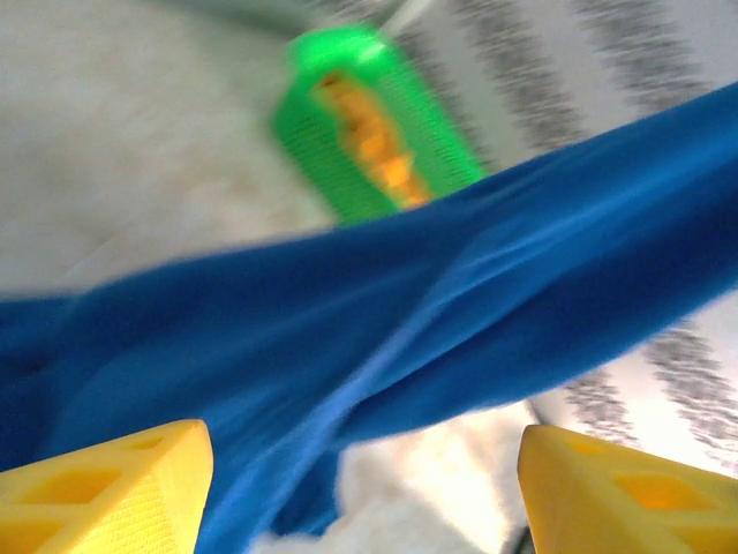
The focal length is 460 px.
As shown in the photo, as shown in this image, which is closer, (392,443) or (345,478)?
(345,478)

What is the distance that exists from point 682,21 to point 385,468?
623mm

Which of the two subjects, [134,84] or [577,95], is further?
[577,95]

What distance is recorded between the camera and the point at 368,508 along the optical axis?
0.402 m

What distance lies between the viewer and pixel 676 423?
2.100ft

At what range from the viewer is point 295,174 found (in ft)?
1.711

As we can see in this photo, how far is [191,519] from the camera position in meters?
0.086

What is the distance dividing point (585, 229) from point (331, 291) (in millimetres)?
76

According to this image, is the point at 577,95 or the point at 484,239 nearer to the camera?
the point at 484,239

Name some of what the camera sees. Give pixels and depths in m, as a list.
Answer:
- hanging t-shirt [381,312]: 0.133 m
- basket [358,127]: 0.434 m

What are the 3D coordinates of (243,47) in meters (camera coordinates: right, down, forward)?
(-0.144, -0.285, 0.552)

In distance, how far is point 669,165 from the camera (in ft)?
0.353

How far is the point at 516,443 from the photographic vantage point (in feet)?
2.047

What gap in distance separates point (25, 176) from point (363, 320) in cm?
30.4

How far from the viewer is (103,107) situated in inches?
14.86

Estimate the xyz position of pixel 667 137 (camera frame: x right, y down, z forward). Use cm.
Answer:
(7.2, -3.4, 10.6)

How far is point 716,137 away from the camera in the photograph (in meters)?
0.105

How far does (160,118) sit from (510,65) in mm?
504
